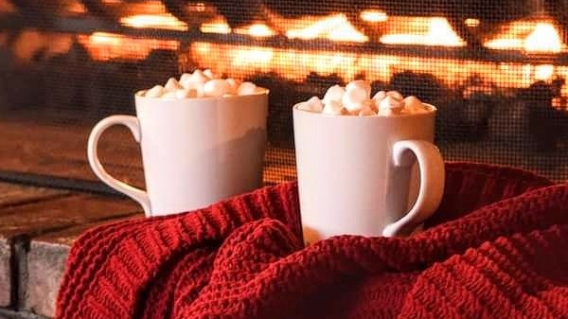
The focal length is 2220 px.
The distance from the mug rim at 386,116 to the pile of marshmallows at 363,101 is 0.03 metres.
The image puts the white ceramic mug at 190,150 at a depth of 1.48 metres.
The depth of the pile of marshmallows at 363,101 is 1.41 metres.
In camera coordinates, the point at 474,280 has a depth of 1.28 metres.
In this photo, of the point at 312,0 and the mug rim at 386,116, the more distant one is the point at 312,0.
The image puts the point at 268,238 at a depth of 1.35 metres.
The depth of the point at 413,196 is 1.41 metres.
